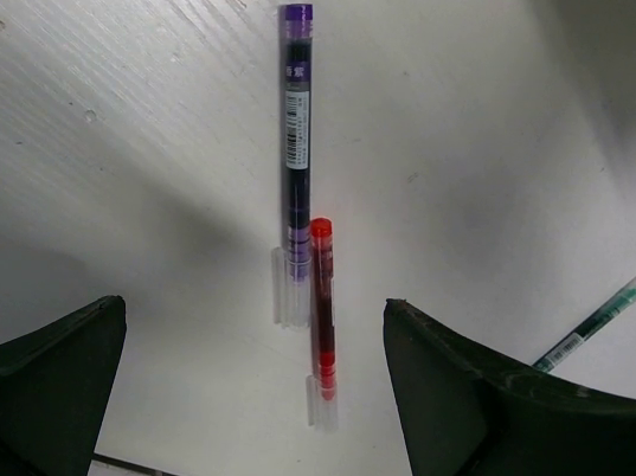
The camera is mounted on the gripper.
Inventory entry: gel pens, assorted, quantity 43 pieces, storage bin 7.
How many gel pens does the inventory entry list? The entry lists 43 pieces.
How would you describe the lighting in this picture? Rather dim, with soft shadows.
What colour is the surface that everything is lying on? The surface is a pale greyish white.
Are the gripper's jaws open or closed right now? Open.
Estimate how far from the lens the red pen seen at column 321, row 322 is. ~9.2 in
